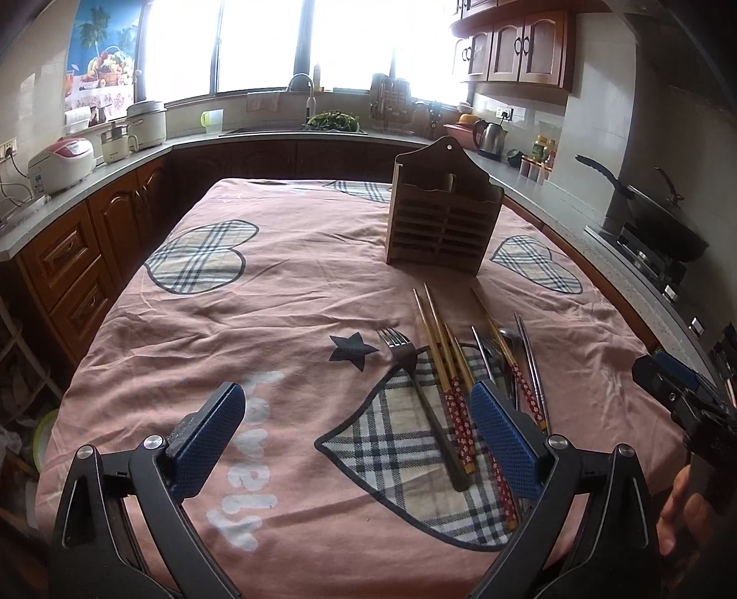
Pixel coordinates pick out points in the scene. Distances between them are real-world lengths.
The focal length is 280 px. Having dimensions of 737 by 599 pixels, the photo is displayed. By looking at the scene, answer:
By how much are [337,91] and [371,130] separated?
0.436 m

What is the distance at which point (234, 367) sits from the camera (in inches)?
9.10

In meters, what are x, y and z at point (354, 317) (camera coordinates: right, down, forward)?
(0.000, 0.016, 0.297)

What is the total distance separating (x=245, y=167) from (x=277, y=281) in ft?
4.151

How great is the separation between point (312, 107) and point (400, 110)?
558mm

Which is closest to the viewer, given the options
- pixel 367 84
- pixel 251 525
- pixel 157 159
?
pixel 251 525

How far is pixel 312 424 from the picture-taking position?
201mm

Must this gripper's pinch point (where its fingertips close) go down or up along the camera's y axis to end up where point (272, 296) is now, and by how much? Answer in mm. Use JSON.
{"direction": "up", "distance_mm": 41}

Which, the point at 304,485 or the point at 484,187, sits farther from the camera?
the point at 484,187

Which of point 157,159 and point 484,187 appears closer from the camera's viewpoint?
point 484,187

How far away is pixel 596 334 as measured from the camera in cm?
29.1

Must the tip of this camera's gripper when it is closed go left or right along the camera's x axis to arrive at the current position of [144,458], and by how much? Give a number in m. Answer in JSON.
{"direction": "left", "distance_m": 0.058}

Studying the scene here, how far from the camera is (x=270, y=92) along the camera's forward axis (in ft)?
4.756

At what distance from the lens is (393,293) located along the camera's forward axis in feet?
1.115

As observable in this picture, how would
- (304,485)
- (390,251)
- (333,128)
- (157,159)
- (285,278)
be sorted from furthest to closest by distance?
(333,128) > (157,159) > (390,251) > (285,278) > (304,485)

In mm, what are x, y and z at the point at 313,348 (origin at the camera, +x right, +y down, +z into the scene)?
(-38, 42, 256)

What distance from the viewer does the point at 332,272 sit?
359 millimetres

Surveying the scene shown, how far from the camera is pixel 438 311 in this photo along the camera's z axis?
321 mm

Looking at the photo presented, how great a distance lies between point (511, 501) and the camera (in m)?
0.151

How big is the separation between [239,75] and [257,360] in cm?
226.3

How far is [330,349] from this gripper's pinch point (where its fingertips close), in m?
0.130

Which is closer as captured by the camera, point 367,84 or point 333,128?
point 333,128

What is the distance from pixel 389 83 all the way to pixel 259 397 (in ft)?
6.122

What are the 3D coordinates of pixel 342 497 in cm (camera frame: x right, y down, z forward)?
(-0.8, 12.9, 15.6)

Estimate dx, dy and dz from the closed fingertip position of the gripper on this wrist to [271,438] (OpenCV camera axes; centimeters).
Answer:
(-6.1, 6.6, 5.6)

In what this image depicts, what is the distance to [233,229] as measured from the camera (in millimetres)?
432

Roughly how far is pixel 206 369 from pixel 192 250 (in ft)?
0.761
